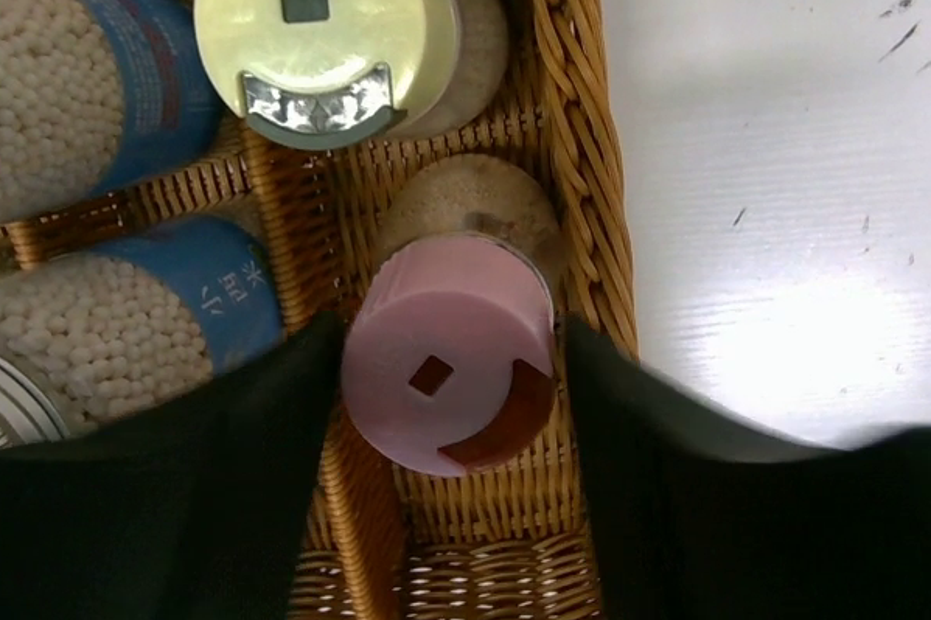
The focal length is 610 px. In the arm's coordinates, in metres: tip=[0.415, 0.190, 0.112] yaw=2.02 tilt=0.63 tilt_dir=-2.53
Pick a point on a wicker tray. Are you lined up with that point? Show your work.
Wicker tray: pixel (404, 544)
Where the gripper would land if it went straight down: (451, 322)
Error right in the image ~ -0.035 m
Error up in the image ~ -0.135 m
Image right, in the arm's axes = (cos(yaw), sin(yaw)) = (cos(2.02), sin(2.02)) = (-0.434, 0.901)
Image up, in the arm's axes = (-sin(yaw), cos(yaw)) = (-0.901, -0.434)
Move = error right * image right + error up * image up = -0.035 * (-0.434, 0.901) + (-0.135) * (-0.901, -0.434) = (0.137, 0.027) m
Goal = tip + move = (0.415, 0.190) + (0.137, 0.027) = (0.552, 0.217) m
Distance to move = sqrt(0.137**2 + 0.027**2) = 0.140 m
Lined up (within 0.02 m)? 0.140 >= 0.02, so no
